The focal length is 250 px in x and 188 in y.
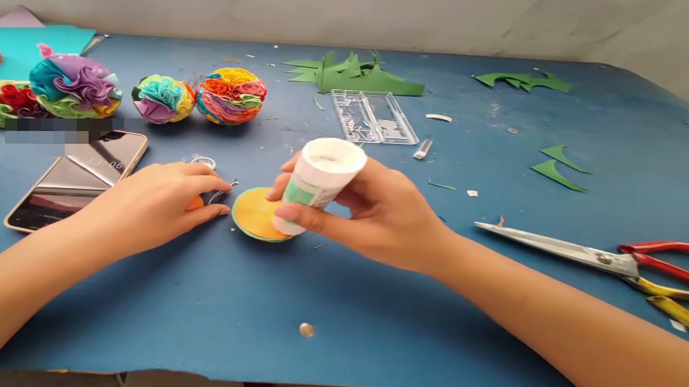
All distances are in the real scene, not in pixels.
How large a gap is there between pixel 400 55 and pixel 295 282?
55.7cm

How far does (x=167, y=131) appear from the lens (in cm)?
25.0

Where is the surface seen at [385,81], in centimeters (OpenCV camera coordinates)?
(5.6, -21.7, 41.7)

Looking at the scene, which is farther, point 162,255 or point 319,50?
point 319,50

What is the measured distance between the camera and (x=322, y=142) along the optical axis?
13.1 cm

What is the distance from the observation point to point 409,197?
0.536ft

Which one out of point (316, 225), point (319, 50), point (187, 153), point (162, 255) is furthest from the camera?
point (319, 50)

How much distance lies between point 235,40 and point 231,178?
393 mm

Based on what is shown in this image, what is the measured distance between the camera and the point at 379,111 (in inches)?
15.44

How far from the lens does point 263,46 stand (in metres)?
0.42

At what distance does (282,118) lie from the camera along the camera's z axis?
32.0 centimetres

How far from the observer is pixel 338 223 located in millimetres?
156

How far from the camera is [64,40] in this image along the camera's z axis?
9.85 inches

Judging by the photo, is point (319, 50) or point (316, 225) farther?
point (319, 50)

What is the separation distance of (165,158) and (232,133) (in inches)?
3.67

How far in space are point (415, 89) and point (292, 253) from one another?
1.224ft

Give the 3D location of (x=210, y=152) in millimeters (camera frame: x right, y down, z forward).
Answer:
(-143, -62, 254)

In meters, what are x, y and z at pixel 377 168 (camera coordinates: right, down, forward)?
(0.016, -0.018, 0.157)

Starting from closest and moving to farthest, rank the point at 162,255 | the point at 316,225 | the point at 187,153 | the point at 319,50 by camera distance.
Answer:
the point at 316,225 → the point at 162,255 → the point at 187,153 → the point at 319,50

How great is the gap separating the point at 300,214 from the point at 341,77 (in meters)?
0.34

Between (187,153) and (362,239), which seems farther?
(187,153)

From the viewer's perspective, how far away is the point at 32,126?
171 mm

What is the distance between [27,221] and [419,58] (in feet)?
2.21
